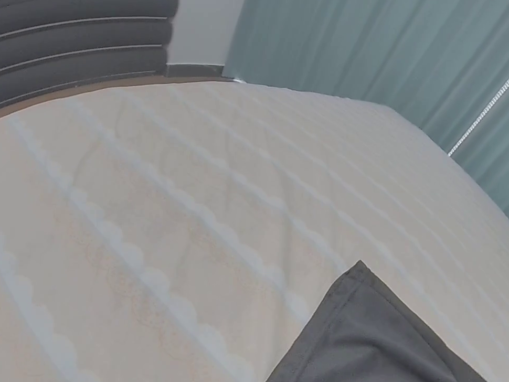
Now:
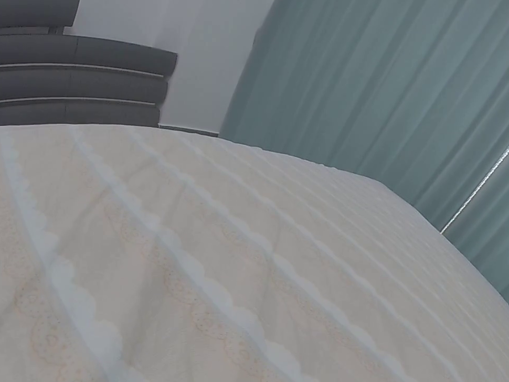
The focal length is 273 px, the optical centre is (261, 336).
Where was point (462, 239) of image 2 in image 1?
[468, 159]
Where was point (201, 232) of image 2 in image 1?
[290, 158]
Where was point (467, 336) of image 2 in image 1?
[454, 226]
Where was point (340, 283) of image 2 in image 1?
[367, 187]
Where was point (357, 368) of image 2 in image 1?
[380, 226]
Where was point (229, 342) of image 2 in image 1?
[323, 208]
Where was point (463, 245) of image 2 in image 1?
[469, 166]
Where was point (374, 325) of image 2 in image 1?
[388, 209]
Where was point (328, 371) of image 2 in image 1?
[367, 224]
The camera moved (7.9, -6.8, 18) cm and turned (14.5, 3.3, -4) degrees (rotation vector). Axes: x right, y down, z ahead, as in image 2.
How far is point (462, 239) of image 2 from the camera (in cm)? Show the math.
Match in image 1: (468, 159)
Lens distortion: too large to triangulate
Estimated depth ~ 106.4 cm
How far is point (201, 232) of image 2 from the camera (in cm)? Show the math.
Match in image 1: (290, 158)
Lens distortion: too large to triangulate
Estimated depth ~ 20.1 cm
